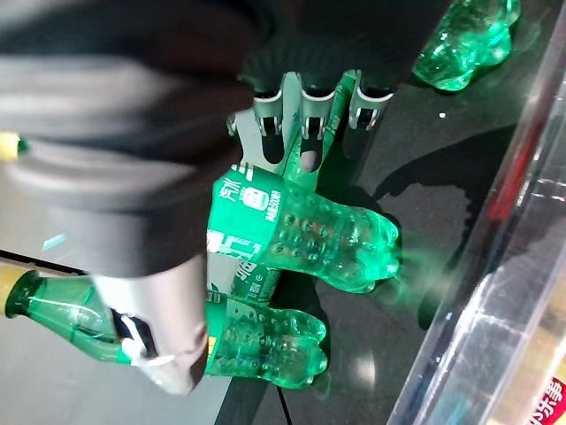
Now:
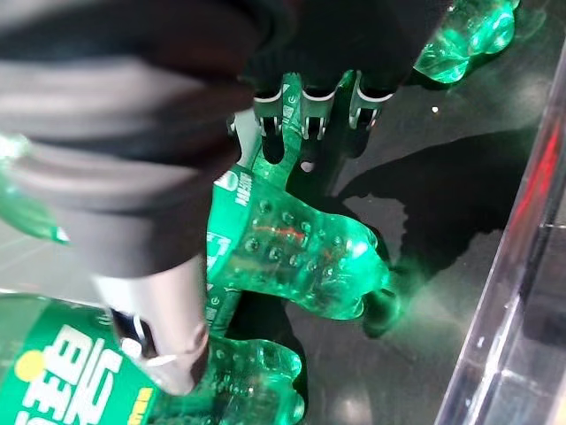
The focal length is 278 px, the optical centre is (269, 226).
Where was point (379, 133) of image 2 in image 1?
[393, 135]
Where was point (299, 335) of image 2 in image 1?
[325, 307]
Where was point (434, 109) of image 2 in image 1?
[442, 115]
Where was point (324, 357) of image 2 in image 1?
[342, 325]
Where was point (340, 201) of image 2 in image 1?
[361, 196]
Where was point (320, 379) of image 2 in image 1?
[339, 342]
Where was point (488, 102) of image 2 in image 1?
[486, 110]
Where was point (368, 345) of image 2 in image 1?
[375, 317]
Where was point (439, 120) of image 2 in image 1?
[446, 125]
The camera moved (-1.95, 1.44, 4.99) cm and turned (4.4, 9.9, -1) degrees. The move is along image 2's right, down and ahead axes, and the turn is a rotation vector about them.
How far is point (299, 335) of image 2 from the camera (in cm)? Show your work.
In image 1: (325, 307)
Lens distortion: small
Without the rotation = (325, 307) rotated by (-4.4, -9.9, 1) degrees = (275, 330)
Parallax in x = 275 − 299 = -24 px
Pixels from centre = 275 − 269 = 6 px
Depth = (focal length × move right − pixels from centre × move ahead) / parallax = (278 × (-1.95) − 6 × 4.99) / (-24) = (-542.1 − 29.94) / (-24) = -572.04 / (-24) = 23.8 cm
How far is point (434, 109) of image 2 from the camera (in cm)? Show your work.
In image 1: (442, 115)
Lens distortion: small
Without the rotation = (442, 115) rotated by (-4.4, -9.9, 1) degrees = (379, 149)
Parallax in x = 379 − 434 = -55 px
Pixels from centre = 379 − 269 = 110 px
Depth = (focal length × move right − pixels from centre × move ahead) / parallax = (278 × (-1.95) − 110 × 4.99) / (-55) = (-542.1 − 548.9) / (-55) = -1091 / (-55) = 19.8 cm
